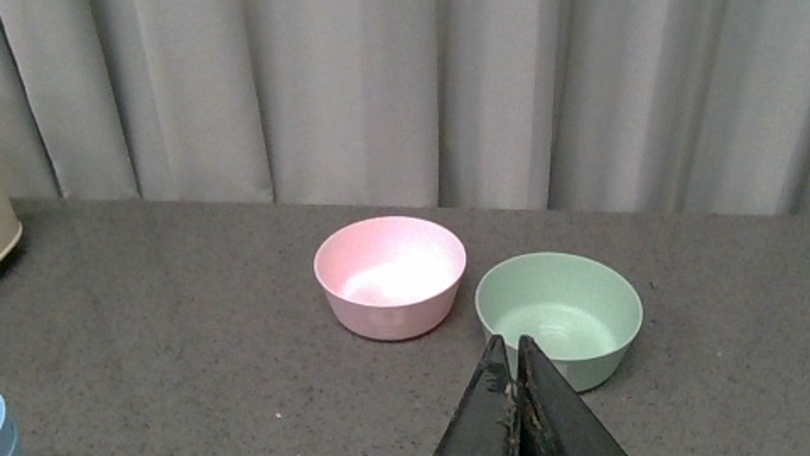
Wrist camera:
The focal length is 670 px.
What's the minimum gripper opening that fits around the pink bowl? Answer in mm. Tell me briefly. -> Just about 113 mm.
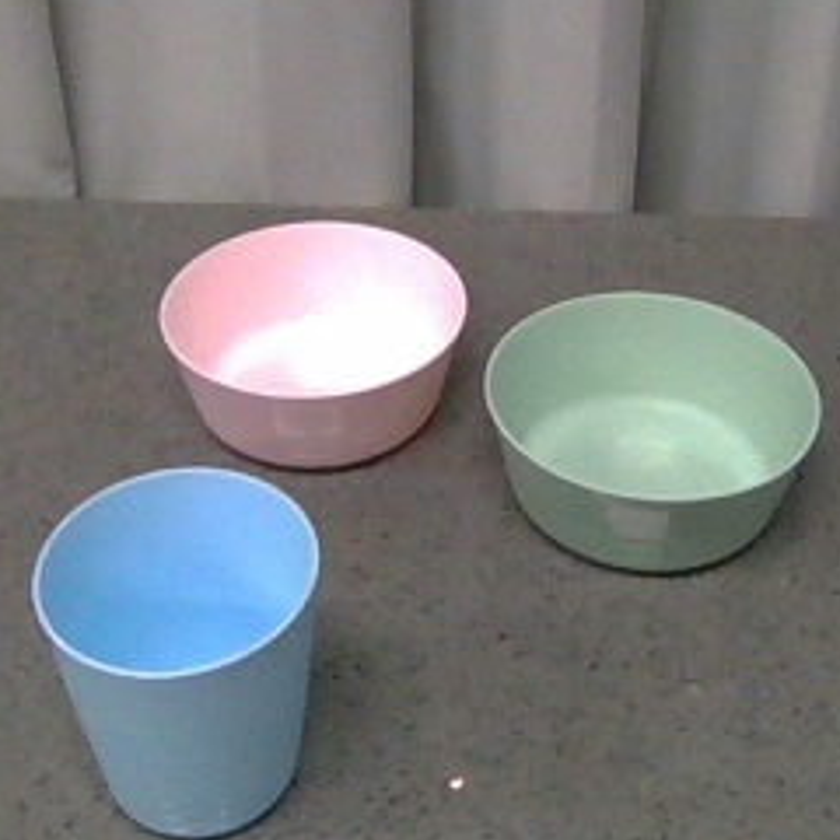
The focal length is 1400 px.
What's the minimum gripper opening that fits around the cup at (173, 589)? Answer in mm. Tell me briefly. -> Just about 69 mm.
